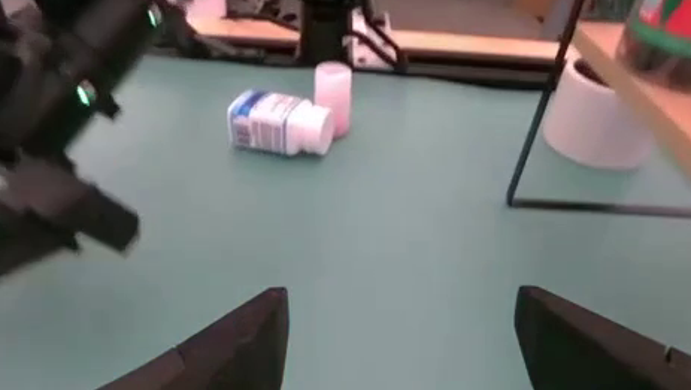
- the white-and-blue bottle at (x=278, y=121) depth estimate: 40.2 centimetres
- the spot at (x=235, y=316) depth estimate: 8.8 centimetres
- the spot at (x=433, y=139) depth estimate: 45.8 centimetres
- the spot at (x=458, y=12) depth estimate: 332.2 centimetres
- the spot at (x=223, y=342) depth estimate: 7.5 centimetres
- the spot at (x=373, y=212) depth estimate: 36.9 centimetres
